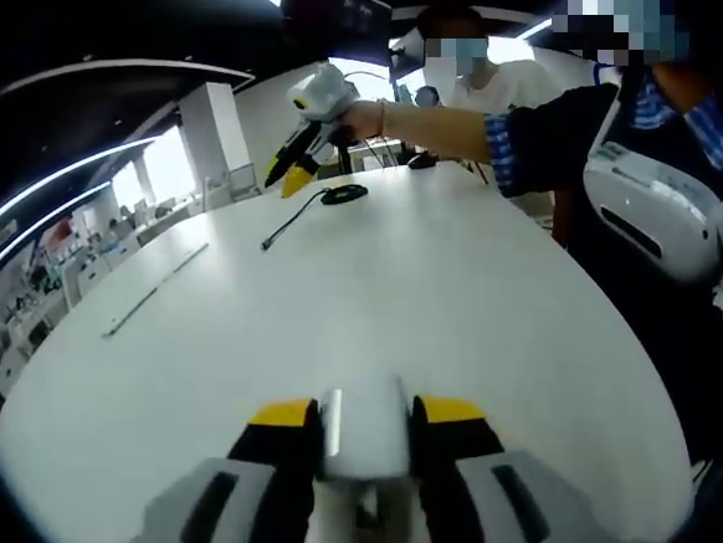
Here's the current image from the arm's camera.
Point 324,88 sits 0.305 m from the camera.
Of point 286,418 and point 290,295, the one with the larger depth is point 290,295.
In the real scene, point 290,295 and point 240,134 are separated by 5.156 m, point to point.
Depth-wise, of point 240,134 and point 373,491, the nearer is point 373,491.
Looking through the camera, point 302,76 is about 4.071 m away.
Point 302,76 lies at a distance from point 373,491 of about 5.747 m.
